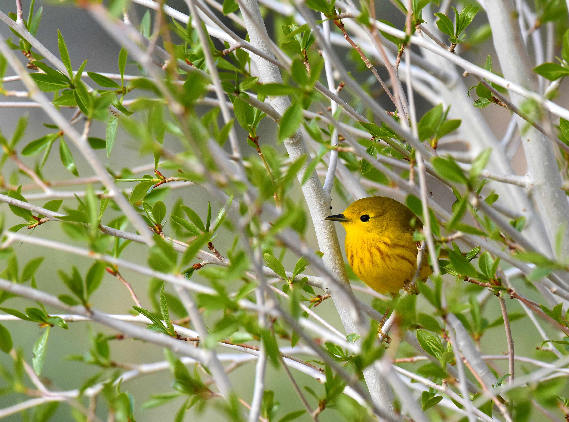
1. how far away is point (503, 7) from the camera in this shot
roughly 46.2 cm
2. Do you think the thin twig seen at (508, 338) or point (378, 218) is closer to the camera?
the thin twig seen at (508, 338)
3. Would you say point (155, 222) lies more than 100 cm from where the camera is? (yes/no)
no
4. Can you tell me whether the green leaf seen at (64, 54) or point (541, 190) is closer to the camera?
the green leaf seen at (64, 54)
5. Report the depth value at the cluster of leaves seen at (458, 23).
roughly 40.8 cm
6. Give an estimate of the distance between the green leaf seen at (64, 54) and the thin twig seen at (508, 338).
roughly 26.7 cm
